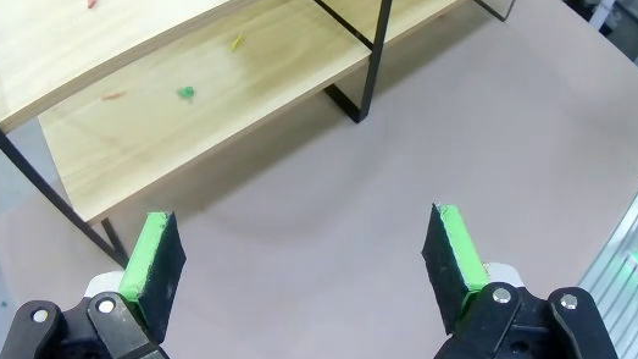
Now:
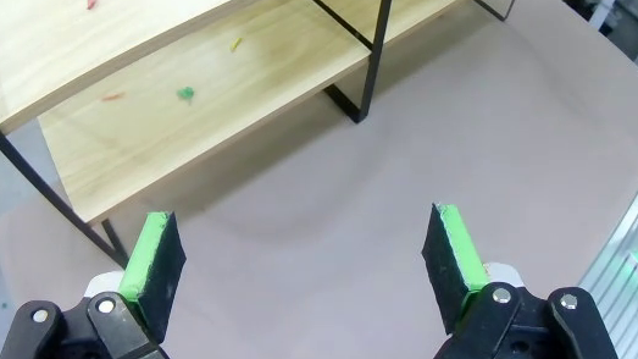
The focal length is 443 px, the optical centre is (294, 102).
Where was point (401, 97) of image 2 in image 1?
[402, 97]
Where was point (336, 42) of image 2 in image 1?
[336, 42]
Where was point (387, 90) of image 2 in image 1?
[387, 90]
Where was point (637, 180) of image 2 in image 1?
[636, 181]
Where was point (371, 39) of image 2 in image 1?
[371, 39]
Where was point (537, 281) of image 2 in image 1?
[536, 281]
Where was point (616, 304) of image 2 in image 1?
[616, 304]
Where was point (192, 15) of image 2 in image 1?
[193, 14]
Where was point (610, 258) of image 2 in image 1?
[610, 258]
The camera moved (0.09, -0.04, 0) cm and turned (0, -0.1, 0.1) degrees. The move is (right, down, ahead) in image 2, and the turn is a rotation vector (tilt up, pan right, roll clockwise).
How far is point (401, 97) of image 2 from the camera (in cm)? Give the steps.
In image 1: (402, 97)
Lens distortion: small
Without the rotation = (402, 97) rotated by (0, 0.1, -0.1) degrees = (403, 97)
Parallax in x = 403 - 401 = 2 px, too small to triangulate
Depth by eye ≈ 71.2 cm
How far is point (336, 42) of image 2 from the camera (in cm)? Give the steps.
In image 1: (336, 42)
Lens distortion: small
Without the rotation = (336, 42) rotated by (0, 0.1, -0.1) degrees = (337, 42)
Parallax in x = 337 - 336 = 1 px, too small to triangulate
Depth by eye ≈ 56.5 cm
